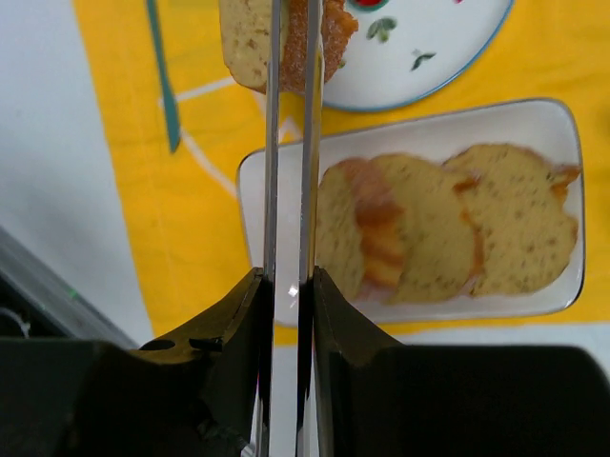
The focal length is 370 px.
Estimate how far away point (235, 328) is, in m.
0.088
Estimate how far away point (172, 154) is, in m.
0.359
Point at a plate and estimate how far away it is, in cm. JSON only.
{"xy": [540, 124], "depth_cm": 25.1}
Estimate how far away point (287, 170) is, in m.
0.307
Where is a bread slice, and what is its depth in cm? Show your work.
Location: (516, 205)
Endpoints: (511, 145), (516, 294)
Size in the image = √((516 − 511)² + (294 − 145)²) = 149 px
Actual size ≈ 10.4 cm
Depth = focal length × actual size / size in the image = 370 × 10.4 / 149 = 25.8 cm
